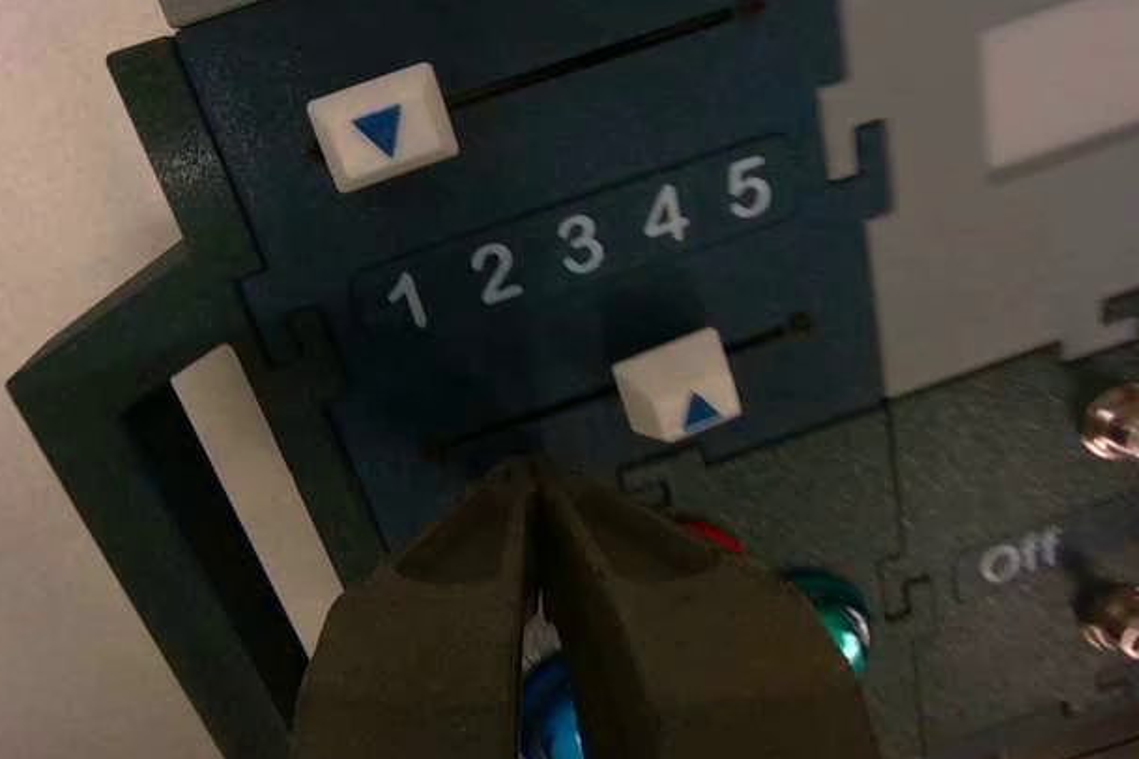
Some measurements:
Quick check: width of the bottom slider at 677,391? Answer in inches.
0.7 inches.

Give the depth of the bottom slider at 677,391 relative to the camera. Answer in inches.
5.1 inches.

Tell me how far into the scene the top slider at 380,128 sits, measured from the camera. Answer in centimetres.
10.8 centimetres.

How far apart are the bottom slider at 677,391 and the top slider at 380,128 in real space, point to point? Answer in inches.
2.4 inches.

